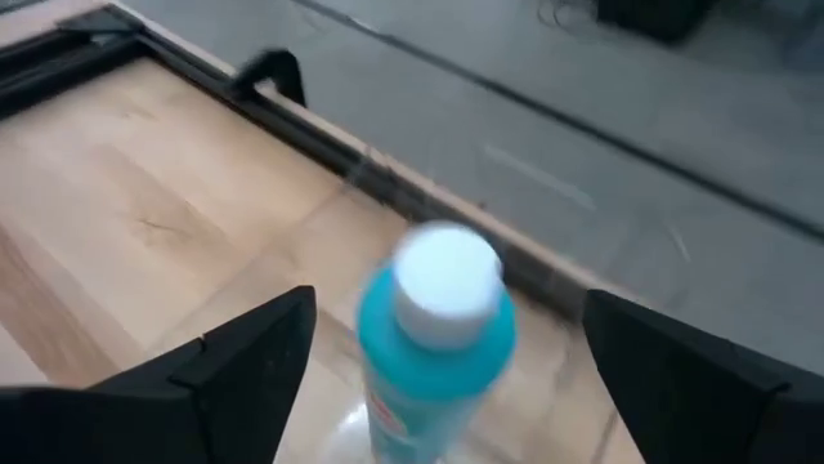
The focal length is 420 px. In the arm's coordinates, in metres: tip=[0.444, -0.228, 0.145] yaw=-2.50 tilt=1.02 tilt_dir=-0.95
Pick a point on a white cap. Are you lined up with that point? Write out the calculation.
White cap: pixel (446, 270)
Where the gripper would land if lowered straight down: (452, 305)
Error right in the image ≈ -0.002 m
Error up in the image ≈ 0.005 m
Image right, in the arm's axes = (cos(yaw), sin(yaw)) = (cos(-2.50), sin(-2.50)) = (-0.801, -0.598)
Image up, in the arm's axes = (-sin(yaw), cos(yaw)) = (0.598, -0.801)
Move = error right · image right + error up · image up = -0.002 · (-0.801, -0.598) + 0.005 · (0.598, -0.801) = (0.005, -0.003) m
Goal = tip + move = (0.444, -0.228) + (0.005, -0.003) = (0.449, -0.231) m
Length of the move = √(0.005² + (-0.003)²) = 0.006 m
Lined up (within 0.02 m)? 0.006 < 0.02, so yes
